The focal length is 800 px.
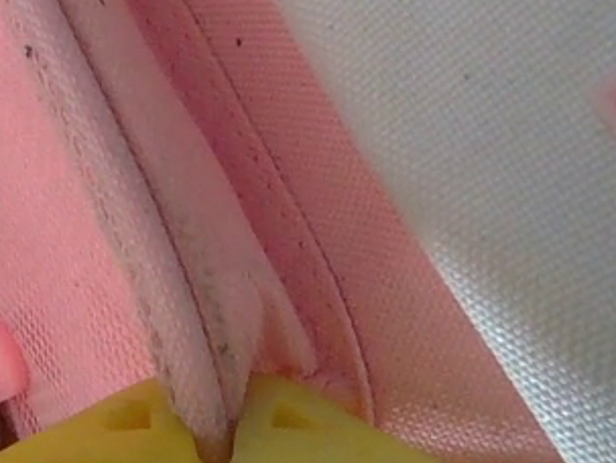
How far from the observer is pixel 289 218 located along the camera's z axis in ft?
0.369

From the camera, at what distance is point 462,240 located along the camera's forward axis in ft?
0.332

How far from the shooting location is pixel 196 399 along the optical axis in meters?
0.080

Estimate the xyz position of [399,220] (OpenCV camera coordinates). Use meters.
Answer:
(0.011, -0.002, 0.106)

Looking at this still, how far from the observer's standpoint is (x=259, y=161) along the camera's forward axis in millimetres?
112

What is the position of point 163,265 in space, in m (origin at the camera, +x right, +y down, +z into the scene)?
(-0.015, 0.003, 0.083)

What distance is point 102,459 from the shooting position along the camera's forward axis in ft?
0.242

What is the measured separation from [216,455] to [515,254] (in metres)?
0.042

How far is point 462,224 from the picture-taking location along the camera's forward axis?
0.100m

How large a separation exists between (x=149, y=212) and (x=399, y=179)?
0.034 m

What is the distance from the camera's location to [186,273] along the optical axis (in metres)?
0.084

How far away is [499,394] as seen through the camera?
108 mm

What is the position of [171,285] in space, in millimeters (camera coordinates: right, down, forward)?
(-14, 5, 82)

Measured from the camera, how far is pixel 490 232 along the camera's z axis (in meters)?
0.098

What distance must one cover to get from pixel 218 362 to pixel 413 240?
35 millimetres
